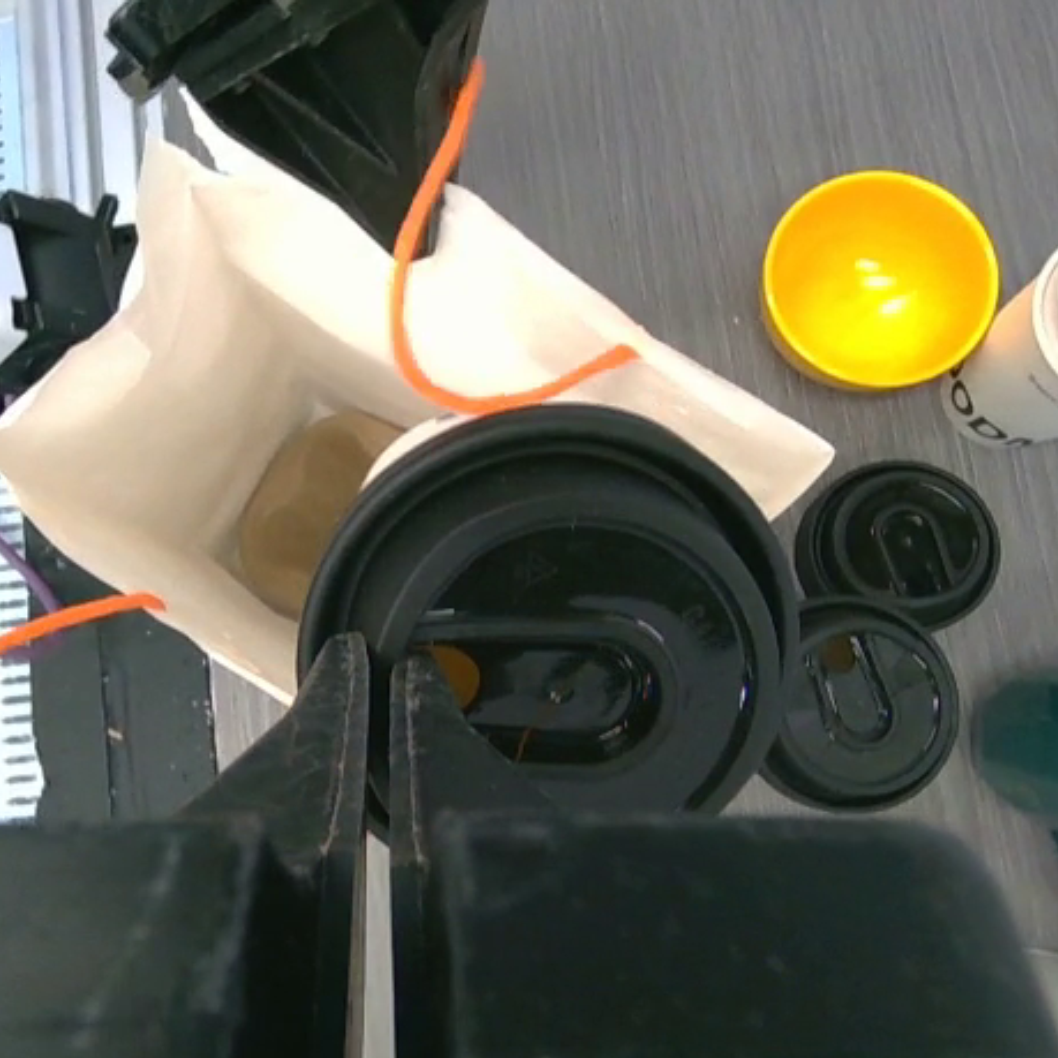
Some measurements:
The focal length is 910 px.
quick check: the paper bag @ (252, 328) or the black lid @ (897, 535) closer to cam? paper bag
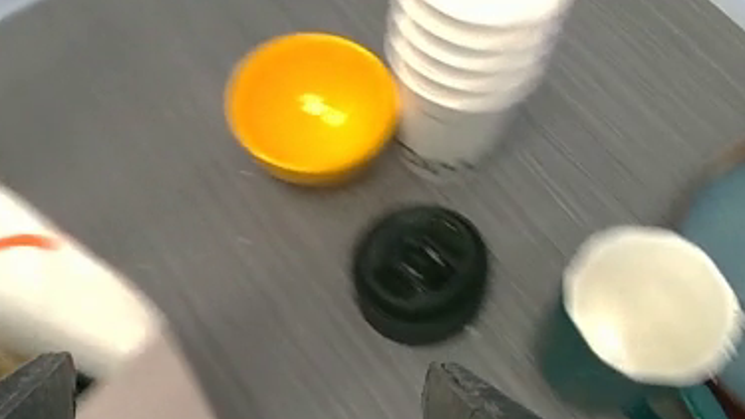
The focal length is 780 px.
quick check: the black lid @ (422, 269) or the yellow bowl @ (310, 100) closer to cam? black lid
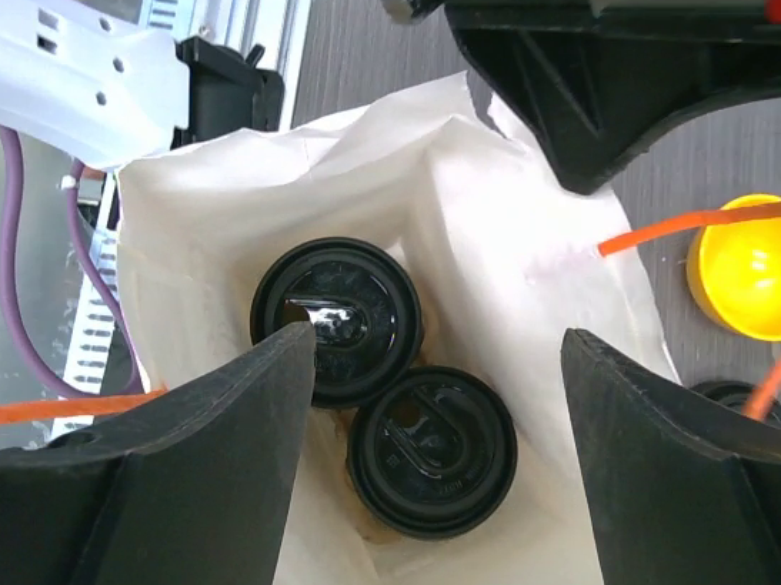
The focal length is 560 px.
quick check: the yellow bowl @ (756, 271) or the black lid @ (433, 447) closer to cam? black lid
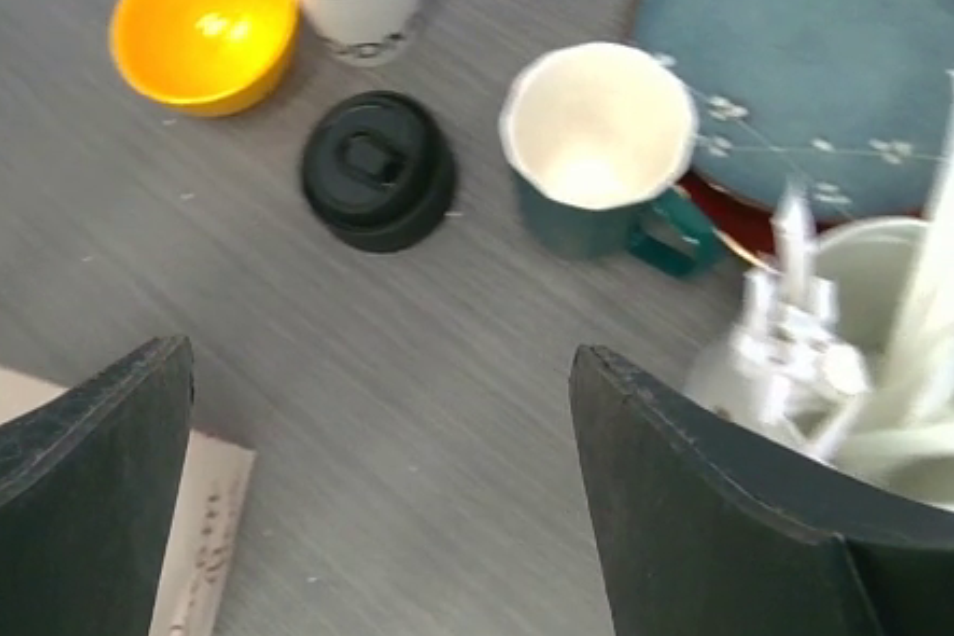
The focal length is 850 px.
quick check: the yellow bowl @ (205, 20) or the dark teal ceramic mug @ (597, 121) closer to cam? dark teal ceramic mug
